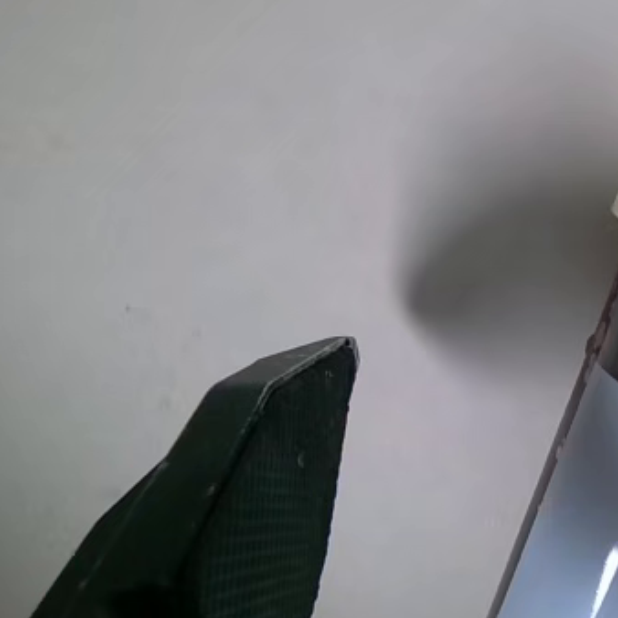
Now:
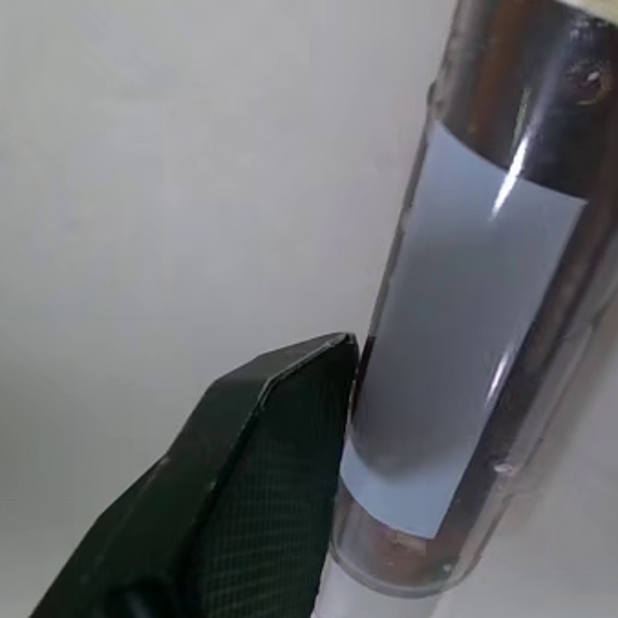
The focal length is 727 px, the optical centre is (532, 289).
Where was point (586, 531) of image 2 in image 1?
out of view
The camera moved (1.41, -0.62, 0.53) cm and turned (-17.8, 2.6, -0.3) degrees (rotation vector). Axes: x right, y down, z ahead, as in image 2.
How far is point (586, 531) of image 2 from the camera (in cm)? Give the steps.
Match in image 1: out of view, so can't triangulate
Depth by eye ≈ 13.3 cm
